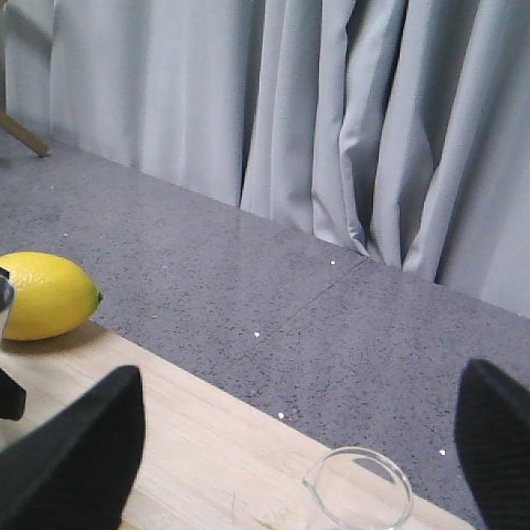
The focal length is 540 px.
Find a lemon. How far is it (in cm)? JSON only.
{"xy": [45, 293], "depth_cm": 37.9}
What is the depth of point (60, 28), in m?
0.796
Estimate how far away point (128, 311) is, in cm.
49.2
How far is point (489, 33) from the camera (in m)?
0.517
